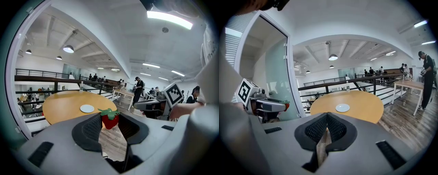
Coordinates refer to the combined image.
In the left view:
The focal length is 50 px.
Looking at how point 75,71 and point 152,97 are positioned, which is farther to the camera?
point 75,71

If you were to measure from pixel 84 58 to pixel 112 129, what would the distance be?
7.263 metres

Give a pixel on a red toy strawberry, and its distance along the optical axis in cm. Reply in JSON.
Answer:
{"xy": [110, 119], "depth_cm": 8.6}

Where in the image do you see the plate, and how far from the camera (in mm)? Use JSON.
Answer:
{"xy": [87, 108], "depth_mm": 512}

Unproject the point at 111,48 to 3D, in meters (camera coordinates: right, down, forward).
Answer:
(0.078, -1.401, 1.593)

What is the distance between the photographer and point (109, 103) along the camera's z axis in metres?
0.829

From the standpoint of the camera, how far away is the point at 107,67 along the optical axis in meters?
6.514

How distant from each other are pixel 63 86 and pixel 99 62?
5.012m

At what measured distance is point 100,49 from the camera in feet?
12.511

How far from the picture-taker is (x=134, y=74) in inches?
237.95

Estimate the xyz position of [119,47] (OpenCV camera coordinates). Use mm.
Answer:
(496, -1903, 2089)

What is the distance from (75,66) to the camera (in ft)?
17.290

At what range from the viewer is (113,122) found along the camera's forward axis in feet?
0.287

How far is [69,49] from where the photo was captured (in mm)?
1586

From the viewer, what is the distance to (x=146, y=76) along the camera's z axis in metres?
5.543

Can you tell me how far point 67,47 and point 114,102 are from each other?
353.8 cm

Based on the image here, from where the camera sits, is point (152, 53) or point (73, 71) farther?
point (73, 71)

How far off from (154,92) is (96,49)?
6.412 m

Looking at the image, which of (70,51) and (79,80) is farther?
(70,51)
